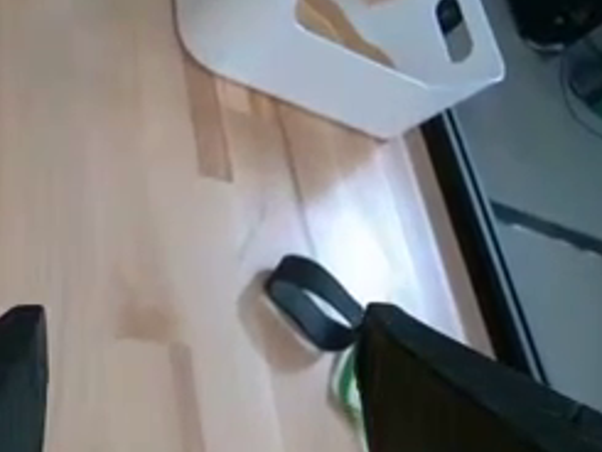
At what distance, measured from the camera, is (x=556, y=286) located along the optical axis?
2.480 m

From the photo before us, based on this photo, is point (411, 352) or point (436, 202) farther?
point (436, 202)

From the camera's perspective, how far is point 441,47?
0.552 meters

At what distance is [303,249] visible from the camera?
441 mm

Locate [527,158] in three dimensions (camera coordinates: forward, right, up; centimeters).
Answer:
(278.7, 71.7, 22.2)

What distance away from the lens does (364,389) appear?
0.346 ft

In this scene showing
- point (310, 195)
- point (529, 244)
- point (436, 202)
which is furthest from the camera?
point (529, 244)

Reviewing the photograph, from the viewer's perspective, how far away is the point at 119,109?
39.7 cm

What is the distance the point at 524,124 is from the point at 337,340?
2647 mm

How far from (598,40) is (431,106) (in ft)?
10.505

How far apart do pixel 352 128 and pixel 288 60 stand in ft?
0.293

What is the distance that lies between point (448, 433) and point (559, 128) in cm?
314.7

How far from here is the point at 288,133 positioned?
19.01 inches

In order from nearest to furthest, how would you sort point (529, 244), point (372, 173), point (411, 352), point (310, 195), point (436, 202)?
point (411, 352)
point (310, 195)
point (372, 173)
point (436, 202)
point (529, 244)

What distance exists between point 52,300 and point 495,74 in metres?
0.320

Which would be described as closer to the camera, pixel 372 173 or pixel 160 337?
pixel 160 337

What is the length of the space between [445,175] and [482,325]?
0.107m

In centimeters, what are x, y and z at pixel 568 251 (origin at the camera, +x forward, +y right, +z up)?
(263.4, 79.6, -7.7)

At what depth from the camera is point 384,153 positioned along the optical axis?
0.542 meters

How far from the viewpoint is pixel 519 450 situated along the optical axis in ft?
0.246

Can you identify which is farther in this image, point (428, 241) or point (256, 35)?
point (428, 241)

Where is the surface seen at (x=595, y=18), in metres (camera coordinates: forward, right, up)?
(3.252, 1.085, 0.785)

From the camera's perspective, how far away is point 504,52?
10.242 feet
